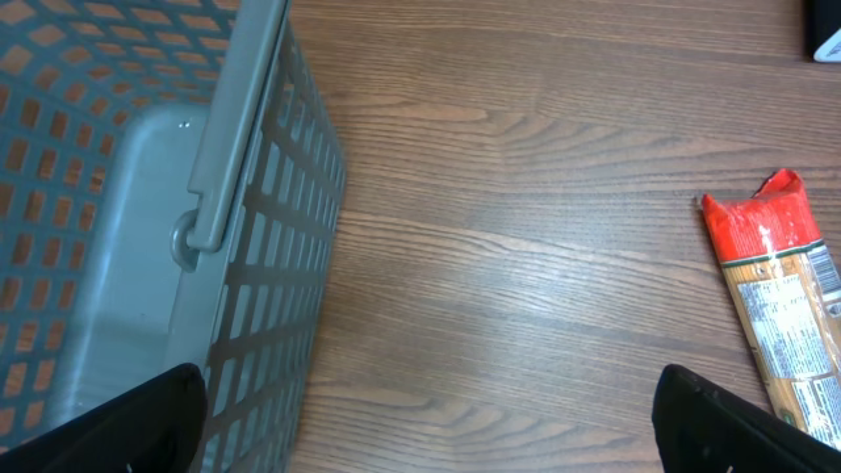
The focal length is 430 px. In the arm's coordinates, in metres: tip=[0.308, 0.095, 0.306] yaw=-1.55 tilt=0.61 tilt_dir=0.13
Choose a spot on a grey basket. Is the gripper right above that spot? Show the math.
Grey basket: at (174, 168)
Spot straight below the gripper: (445, 323)
Offset right in the picture ≈ -0.283 m
Offset up in the picture ≈ 0.154 m
Picture right, in the arm's axes = (cos(yaw), sin(yaw)) = (cos(-1.55), sin(-1.55)) = (0.021, -1.000)
Picture up, in the arm's axes = (-sin(yaw), cos(yaw)) = (1.000, 0.021)
Move = offset right * picture right + offset up * picture up = -0.283 * (0.021, -1.000) + 0.154 * (1.000, 0.021) = (0.148, 0.286) m
Target = tip + move = (0.308, 0.095) + (0.148, 0.286) = (0.456, 0.381) m
Length of the move = sqrt(0.148^2 + 0.286^2) = 0.322 m
Lined up (within 0.02 m)? 0.322 >= 0.02, so no
